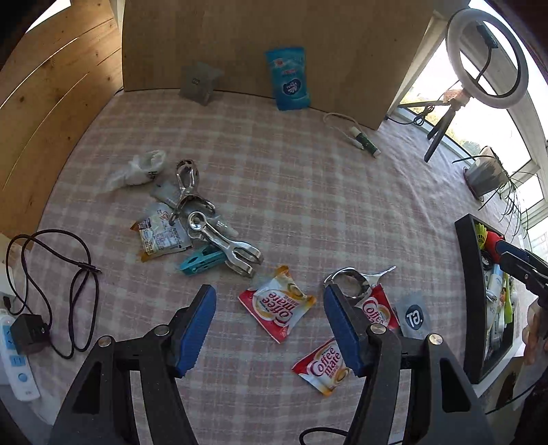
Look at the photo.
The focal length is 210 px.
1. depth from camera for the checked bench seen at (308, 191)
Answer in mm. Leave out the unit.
248
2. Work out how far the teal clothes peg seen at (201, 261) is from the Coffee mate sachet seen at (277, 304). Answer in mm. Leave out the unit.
81
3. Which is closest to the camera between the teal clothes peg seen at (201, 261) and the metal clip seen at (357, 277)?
teal clothes peg
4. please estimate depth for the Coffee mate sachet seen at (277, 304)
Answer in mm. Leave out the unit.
191
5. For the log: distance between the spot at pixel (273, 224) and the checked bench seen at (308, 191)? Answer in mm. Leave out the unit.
64
